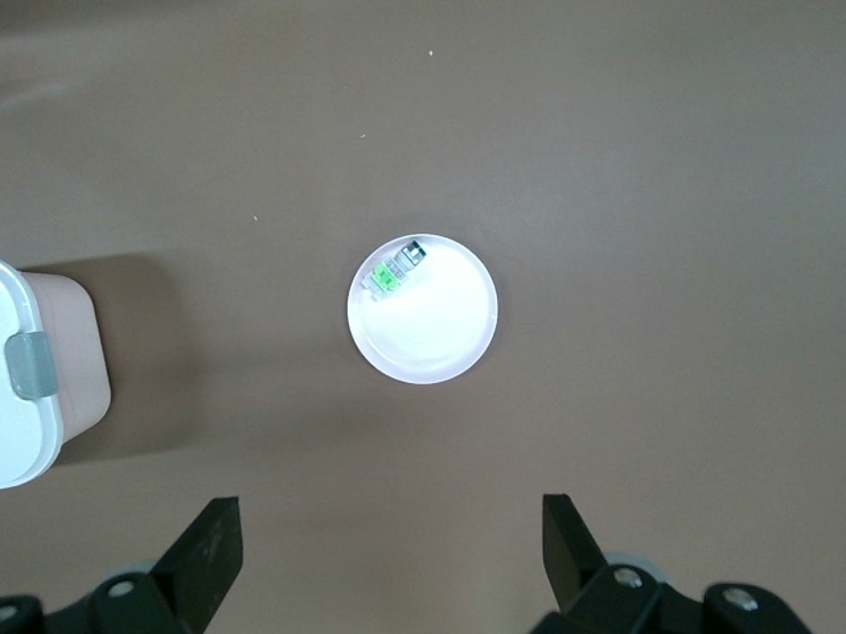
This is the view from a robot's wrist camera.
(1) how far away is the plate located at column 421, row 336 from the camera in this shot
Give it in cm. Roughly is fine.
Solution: 64 cm
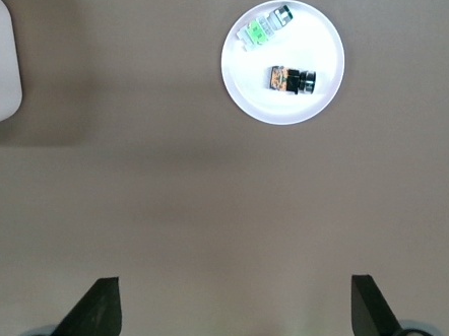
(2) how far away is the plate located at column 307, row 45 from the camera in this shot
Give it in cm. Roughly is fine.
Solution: 59 cm
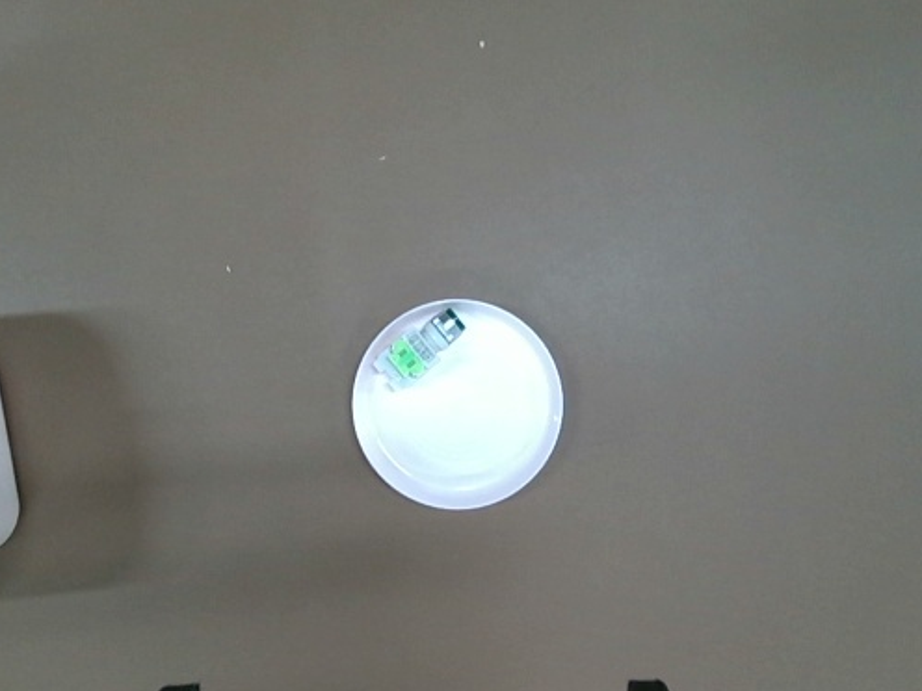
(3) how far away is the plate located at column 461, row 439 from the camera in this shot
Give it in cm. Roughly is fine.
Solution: 65 cm
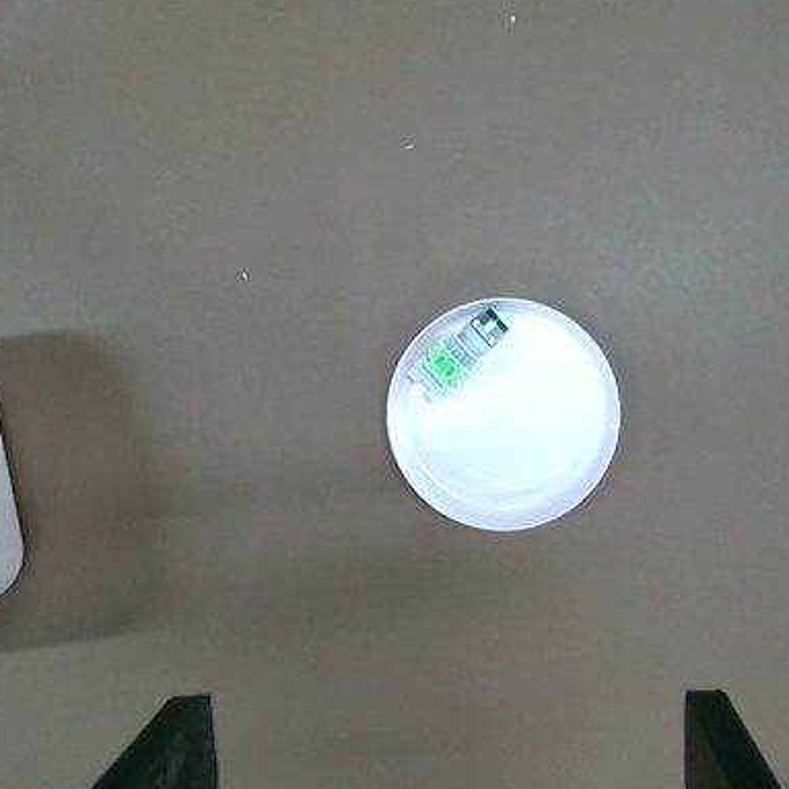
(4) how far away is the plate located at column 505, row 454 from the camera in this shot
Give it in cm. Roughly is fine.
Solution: 65 cm
